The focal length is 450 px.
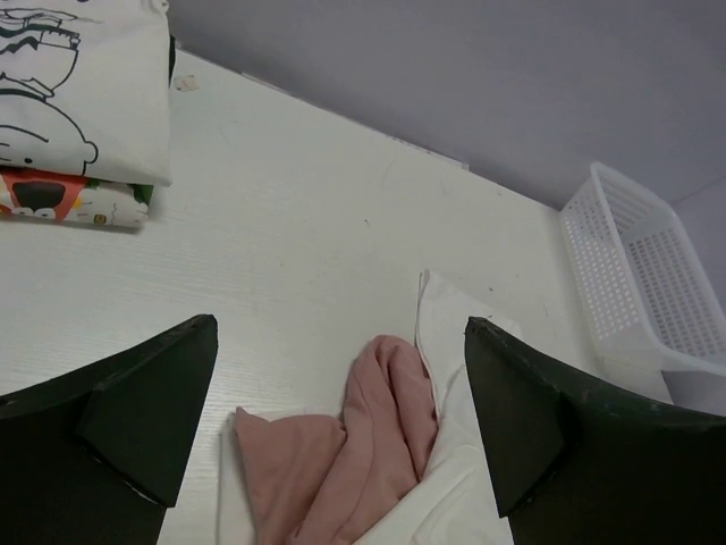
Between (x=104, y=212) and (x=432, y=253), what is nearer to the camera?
(x=104, y=212)

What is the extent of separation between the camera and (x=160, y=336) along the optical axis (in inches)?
4.77

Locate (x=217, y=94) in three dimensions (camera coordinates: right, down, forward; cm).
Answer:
(-16.4, -21.7, 52.9)

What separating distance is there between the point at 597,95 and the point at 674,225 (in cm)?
35.9

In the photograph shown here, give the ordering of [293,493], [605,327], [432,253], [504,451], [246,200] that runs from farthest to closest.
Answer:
[605,327]
[432,253]
[246,200]
[293,493]
[504,451]

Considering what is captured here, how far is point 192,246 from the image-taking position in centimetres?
42.6

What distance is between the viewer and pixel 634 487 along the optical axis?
0.059 metres

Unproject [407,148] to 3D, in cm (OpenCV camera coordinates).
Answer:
(8.1, -19.4, 67.3)

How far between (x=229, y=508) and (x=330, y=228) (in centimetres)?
30.5

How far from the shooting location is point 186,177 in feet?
1.501

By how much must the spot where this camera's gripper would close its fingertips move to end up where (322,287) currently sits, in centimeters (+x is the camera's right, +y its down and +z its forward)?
(-2.9, -0.5, 33.1)

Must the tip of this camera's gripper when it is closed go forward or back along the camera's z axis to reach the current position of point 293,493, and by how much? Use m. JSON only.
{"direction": "forward", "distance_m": 0.184}

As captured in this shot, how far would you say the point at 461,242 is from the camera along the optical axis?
636 millimetres

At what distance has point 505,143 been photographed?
28.34 inches

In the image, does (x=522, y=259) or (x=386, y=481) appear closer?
(x=386, y=481)

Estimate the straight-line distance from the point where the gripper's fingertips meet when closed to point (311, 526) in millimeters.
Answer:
211

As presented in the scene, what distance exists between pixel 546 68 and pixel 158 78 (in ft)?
1.618

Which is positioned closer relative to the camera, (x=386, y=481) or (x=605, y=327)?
(x=386, y=481)

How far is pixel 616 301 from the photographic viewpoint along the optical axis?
0.646m

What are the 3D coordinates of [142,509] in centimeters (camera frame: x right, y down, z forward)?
(-4.8, 5.3, 10.0)

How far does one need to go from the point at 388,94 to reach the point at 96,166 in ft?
1.357

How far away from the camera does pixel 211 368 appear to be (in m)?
0.147

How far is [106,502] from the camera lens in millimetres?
86

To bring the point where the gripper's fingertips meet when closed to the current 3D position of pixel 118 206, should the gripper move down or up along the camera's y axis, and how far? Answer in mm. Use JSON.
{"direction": "up", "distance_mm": 77}

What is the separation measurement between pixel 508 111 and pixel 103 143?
0.550 m

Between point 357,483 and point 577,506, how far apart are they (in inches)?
10.88

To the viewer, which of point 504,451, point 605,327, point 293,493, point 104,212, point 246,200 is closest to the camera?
point 504,451
